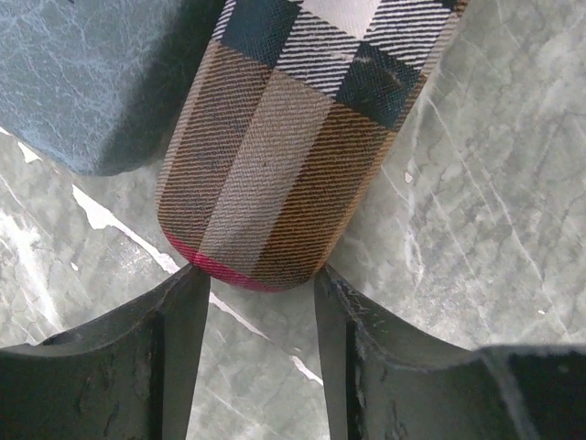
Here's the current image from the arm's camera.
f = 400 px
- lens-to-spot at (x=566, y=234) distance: 142 mm.
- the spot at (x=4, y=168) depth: 160 mm.
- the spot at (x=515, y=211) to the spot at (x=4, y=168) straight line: 202 mm.
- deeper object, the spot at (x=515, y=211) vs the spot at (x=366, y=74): The spot at (x=515, y=211).
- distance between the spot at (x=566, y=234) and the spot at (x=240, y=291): 121 mm.
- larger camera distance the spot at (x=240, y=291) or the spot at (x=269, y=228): The spot at (x=240, y=291).
